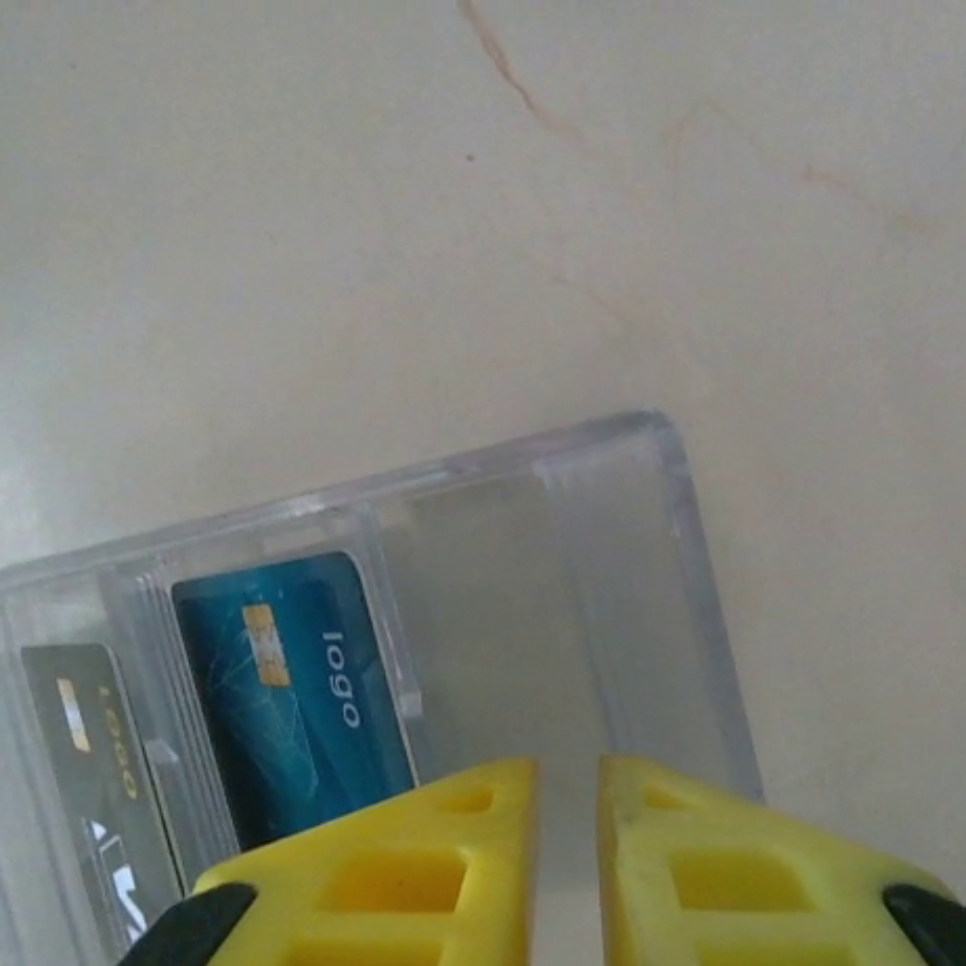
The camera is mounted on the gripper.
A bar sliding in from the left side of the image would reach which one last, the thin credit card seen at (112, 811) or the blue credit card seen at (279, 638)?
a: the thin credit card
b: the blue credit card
b
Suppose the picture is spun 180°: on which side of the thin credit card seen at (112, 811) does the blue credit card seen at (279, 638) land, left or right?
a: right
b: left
b
